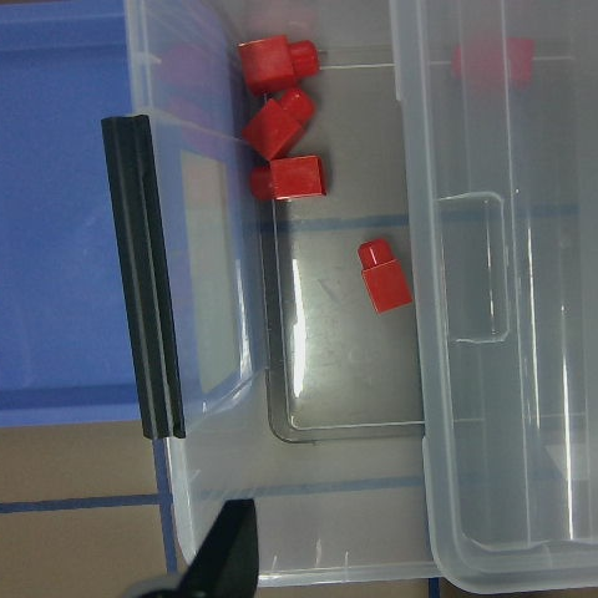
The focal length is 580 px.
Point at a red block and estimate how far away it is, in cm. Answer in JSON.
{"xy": [383, 273], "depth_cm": 46.3}
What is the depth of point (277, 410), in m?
0.51
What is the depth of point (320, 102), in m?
0.48
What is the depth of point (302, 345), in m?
0.51
